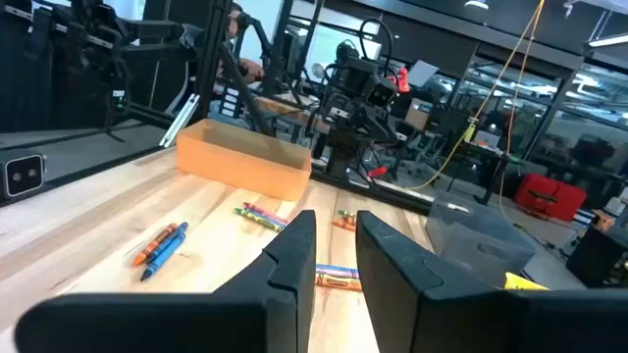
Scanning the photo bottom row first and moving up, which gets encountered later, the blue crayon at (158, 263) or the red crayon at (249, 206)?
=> the red crayon
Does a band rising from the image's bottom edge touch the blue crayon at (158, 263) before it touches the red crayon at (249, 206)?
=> yes
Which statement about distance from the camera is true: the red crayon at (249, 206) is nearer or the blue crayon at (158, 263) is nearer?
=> the blue crayon is nearer
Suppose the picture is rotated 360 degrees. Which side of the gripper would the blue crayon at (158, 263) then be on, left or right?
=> left
